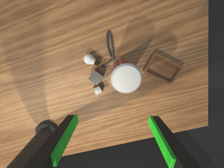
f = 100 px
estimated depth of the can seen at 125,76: 205 mm
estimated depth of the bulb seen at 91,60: 290 mm
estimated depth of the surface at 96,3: 265 mm
